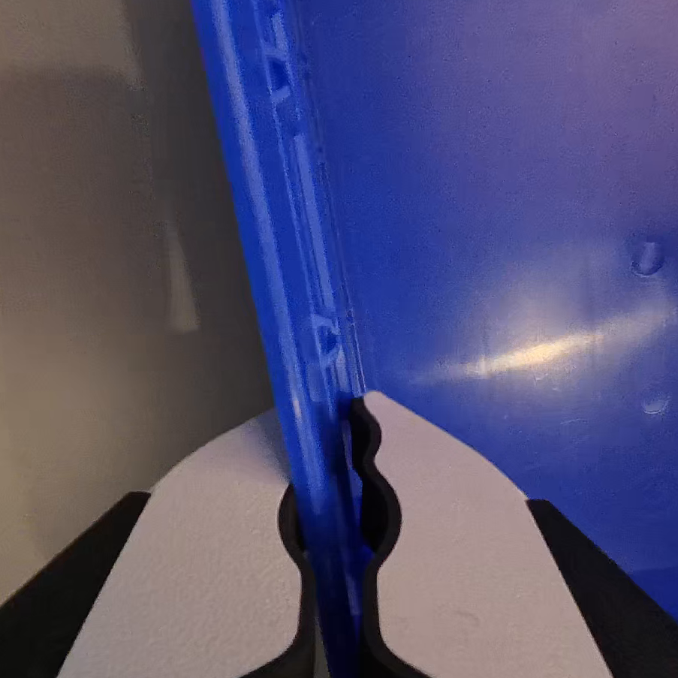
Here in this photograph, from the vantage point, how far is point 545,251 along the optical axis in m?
0.190

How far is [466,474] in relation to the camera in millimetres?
99

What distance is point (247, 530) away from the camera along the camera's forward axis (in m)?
0.085

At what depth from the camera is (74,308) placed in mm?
192

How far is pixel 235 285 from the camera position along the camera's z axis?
0.629 ft

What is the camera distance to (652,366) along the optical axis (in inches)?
7.57

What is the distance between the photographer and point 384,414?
0.377 feet

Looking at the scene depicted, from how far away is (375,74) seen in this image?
186mm

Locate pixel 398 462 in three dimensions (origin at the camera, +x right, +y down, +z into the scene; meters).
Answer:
(0.010, 0.022, 0.102)

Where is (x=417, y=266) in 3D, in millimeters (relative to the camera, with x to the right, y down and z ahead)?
(24, -20, 190)

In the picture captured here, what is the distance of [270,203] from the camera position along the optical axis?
4.00 inches

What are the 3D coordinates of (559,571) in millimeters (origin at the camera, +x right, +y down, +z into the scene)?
(30, 32, 78)
